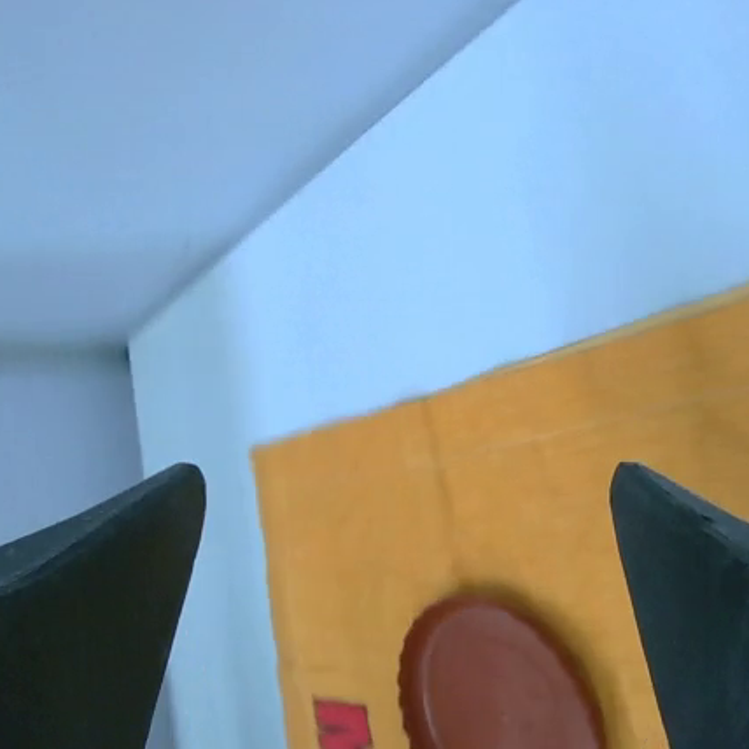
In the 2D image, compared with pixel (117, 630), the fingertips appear higher.
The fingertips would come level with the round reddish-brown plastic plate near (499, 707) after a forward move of 4.7 cm.
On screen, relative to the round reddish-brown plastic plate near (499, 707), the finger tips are higher.
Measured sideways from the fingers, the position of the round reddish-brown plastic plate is 5.6 cm right.
